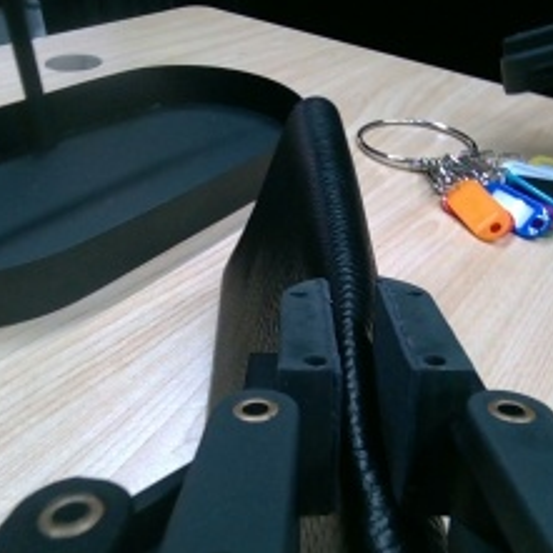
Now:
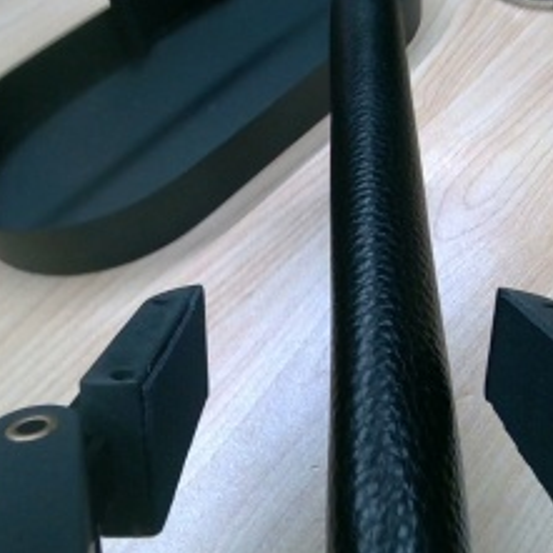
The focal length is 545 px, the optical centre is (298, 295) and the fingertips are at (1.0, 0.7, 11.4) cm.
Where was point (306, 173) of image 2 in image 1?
[194, 266]
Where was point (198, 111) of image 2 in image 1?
[95, 202]
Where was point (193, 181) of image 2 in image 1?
[85, 254]
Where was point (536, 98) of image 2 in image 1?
[394, 231]
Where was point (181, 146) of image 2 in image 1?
[75, 229]
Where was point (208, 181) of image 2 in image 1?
[100, 257]
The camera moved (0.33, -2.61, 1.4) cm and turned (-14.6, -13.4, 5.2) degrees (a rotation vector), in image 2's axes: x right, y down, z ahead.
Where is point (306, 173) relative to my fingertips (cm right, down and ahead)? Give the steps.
Match in image 1: (194, 266)
Lens distortion: small
Corrected for the turn = (194, 266) rotated by (14.6, 13.4, -5.2) degrees = (313, 127)
Shift in y = 127 - 173 = -46 px
Pixels from centre = 127 - 295 = -168 px
Depth = (focal length * move down - pixels from centre * move ahead) / shift = (545 * (-2.61) - (-168) * 1.4) / (-46) = (-1422.45 - (-235.2)) / (-46) = -1187.25 / (-46) = 25.8 cm
Right of the camera = (x - centre x) * depth / focal length = (306 - 298) * 25.8 / 545 = 0.4 cm
Down from the camera = (y - centre y) * depth / focal length = (173 - 295) * 25.8 / 545 = -5.8 cm
From the fingertips = (right, down, depth) - fingertips = (0.4, -5.8, 25.8) - (1.0, 0.7, 11.4) = (-0.6, -6.5, 14.4) cm
Between the fingers? no
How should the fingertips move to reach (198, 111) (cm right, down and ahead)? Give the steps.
Match in image 1: (95, 202)
Lens distortion: small
Corrected for the turn = (95, 202) rotated by (14.6, 13.4, -5.2) degrees = (208, 73)
Shift in y = 73 - 111 = -38 px
Pixels from centre = 73 - 295 = -222 px
Depth = (focal length * move down - pixels from centre * move ahead) / shift = (545 * (-2.61) - (-222) * 1.4) / (-38) = (-1422.45 - (-310.8)) / (-38) = -1111.65 / (-38) = 29.3 cm
Right of the camera = (x - centre x) * depth / focal length = (198 - 298) * 29.3 / 545 = -5.4 cm
Down from the camera = (y - centre y) * depth / focal length = (111 - 295) * 29.3 / 545 = -9.9 cm
From the fingertips = (right, down, depth) - fingertips = (-5.4, -9.9, 29.3) - (1.0, 0.7, 11.4) = (-6.4, -10.6, 17.9) cm
Between the fingers? no
